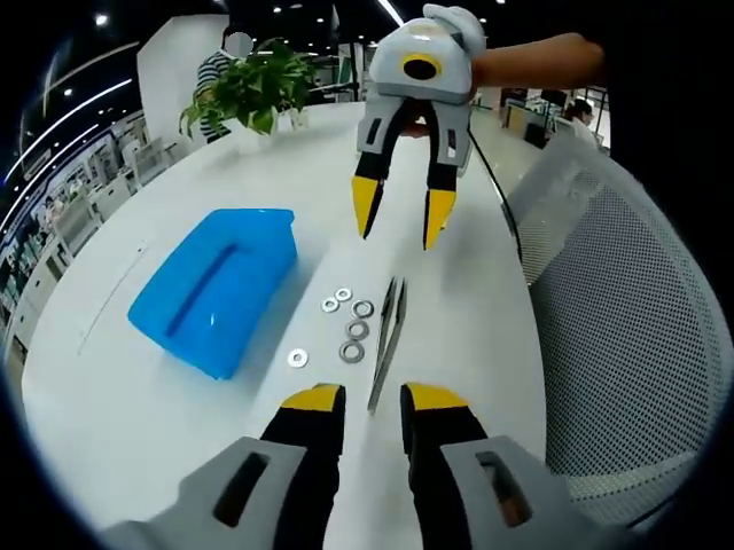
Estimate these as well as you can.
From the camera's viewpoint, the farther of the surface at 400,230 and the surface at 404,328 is the surface at 400,230.
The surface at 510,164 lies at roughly 264.8 centimetres from the camera.
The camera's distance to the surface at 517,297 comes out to 20.6 centimetres.
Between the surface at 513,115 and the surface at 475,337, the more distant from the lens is the surface at 513,115.
